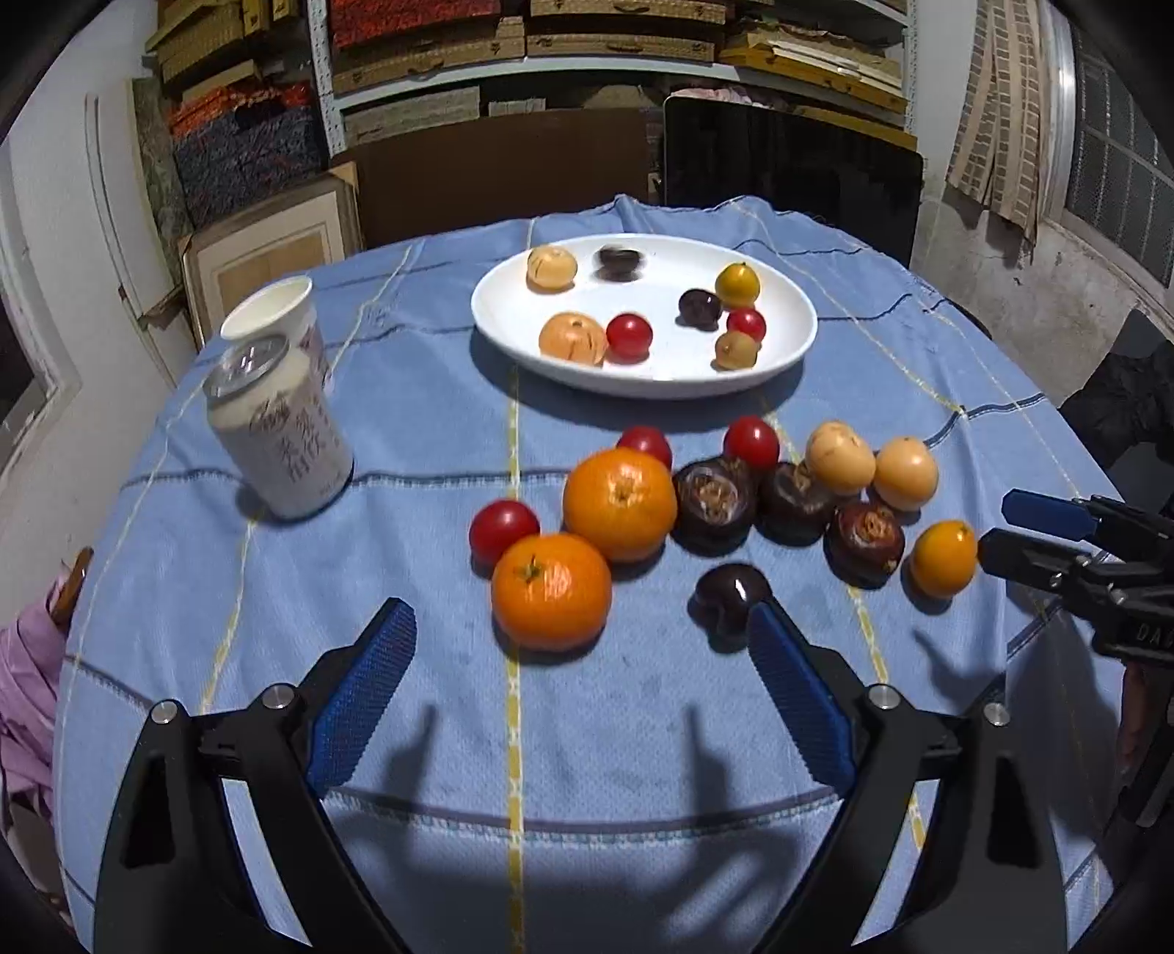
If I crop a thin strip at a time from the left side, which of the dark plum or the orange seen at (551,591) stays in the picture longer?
the dark plum
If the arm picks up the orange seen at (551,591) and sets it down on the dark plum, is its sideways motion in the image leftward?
no
